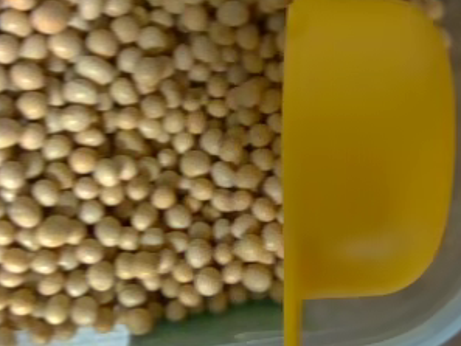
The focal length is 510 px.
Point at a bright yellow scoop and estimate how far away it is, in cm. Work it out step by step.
Pixel: (368, 78)
Opposite edges: (286, 217), (446, 217)
Apparent size = 446 − 286 = 160 px
Physical size ≈ 3.3 cm
Distance from the camera = focal length × physical size ÷ apparent size = 510 × 3.3 ÷ 160 = 10.5 cm
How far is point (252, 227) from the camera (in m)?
0.132
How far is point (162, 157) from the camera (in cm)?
12.3
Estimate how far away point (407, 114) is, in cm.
9.9
